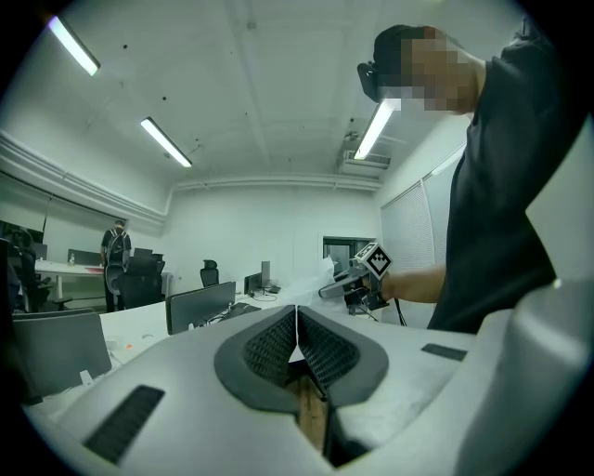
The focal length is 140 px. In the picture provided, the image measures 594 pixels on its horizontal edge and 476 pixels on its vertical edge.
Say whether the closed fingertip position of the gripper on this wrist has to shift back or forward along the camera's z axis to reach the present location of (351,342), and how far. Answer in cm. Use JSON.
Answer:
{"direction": "back", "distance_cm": 5.7}

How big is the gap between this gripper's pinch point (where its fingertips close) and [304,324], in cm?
2.1

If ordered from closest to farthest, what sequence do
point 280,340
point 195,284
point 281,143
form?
point 280,340 → point 281,143 → point 195,284

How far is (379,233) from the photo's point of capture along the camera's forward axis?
2.72 metres

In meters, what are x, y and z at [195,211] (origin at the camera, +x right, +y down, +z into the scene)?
(-2.487, -0.658, 3.017)

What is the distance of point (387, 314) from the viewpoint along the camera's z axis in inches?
83.21

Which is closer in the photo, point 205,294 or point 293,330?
point 293,330

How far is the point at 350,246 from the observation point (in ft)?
10.07

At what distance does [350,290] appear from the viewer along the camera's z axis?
312 mm

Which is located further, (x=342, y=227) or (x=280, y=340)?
(x=342, y=227)

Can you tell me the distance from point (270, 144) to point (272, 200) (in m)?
1.16

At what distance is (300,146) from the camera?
252.4 centimetres

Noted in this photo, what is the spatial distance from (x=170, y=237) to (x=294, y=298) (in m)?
4.17

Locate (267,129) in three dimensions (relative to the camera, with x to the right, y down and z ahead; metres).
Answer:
(-0.512, -1.965, 2.155)

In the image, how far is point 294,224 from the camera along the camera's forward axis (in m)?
2.91

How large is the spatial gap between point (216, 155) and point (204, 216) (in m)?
1.43

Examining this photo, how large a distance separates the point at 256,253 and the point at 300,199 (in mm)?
1479

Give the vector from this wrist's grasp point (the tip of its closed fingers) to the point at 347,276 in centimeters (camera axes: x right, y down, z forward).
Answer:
(12.6, 4.7, 23.8)

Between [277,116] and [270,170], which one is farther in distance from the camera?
[270,170]

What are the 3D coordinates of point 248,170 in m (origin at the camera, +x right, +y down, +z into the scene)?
(-1.110, -1.570, 2.994)

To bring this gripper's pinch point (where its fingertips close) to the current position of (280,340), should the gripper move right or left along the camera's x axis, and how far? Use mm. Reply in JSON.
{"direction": "left", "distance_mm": 18}

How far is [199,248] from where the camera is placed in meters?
2.89

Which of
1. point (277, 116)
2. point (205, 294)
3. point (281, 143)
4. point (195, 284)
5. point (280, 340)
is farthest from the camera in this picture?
point (195, 284)

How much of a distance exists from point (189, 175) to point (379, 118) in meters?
4.22

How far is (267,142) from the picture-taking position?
2.44 meters

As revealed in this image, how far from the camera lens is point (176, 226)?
2976mm

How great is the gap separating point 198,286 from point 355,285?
3579mm
